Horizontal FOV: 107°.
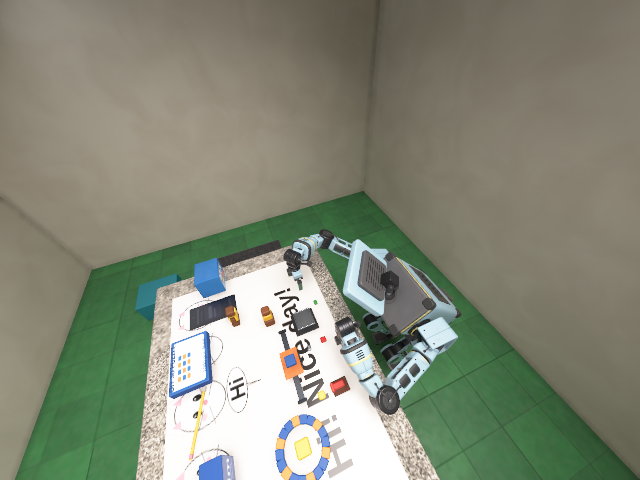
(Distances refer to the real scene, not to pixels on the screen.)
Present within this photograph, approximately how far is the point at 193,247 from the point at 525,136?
316.9cm

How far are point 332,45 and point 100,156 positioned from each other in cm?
227.0

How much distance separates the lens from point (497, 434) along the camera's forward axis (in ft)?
4.968

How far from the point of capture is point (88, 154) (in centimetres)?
200.4

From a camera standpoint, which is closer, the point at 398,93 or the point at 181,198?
the point at 398,93

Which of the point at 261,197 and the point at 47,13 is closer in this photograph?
the point at 47,13

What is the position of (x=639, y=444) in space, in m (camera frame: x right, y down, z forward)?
(1.755, 1.123, 1.297)

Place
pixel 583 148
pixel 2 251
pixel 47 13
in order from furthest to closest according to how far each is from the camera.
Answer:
pixel 2 251, pixel 47 13, pixel 583 148

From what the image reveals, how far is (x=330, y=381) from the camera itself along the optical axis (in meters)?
1.118

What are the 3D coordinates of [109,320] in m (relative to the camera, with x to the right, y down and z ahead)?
(-1.995, 0.763, 2.238)

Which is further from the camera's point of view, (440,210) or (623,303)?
(440,210)

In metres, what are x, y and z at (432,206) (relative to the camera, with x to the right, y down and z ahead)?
(1.063, -0.316, 2.230)

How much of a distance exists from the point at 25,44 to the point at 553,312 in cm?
379.7

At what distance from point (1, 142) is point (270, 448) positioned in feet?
9.224

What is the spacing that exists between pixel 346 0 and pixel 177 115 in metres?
1.728

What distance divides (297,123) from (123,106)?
4.821ft

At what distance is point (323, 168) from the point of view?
296.1cm

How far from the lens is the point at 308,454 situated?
3.048 ft

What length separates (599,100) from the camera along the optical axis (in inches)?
41.32

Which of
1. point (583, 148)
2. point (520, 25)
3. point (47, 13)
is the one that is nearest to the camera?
point (583, 148)

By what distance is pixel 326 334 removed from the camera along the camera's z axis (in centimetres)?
127.5

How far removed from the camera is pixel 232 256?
266.0 centimetres

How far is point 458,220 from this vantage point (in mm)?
1992
